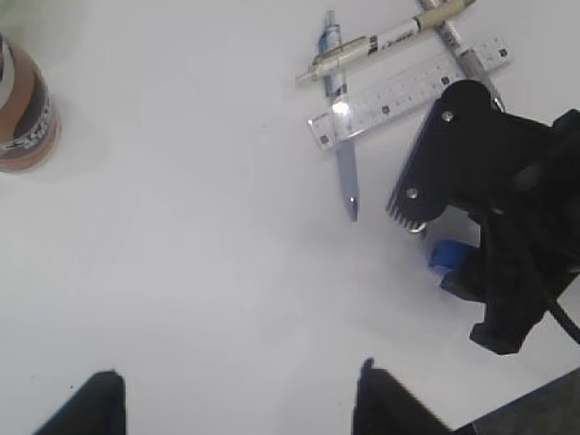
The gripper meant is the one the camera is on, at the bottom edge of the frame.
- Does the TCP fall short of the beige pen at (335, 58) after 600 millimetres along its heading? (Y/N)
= N
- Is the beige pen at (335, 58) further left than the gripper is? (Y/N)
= N
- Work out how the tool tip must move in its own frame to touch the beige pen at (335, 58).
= 67 millimetres to the right; 37 millimetres up; 349 millimetres forward
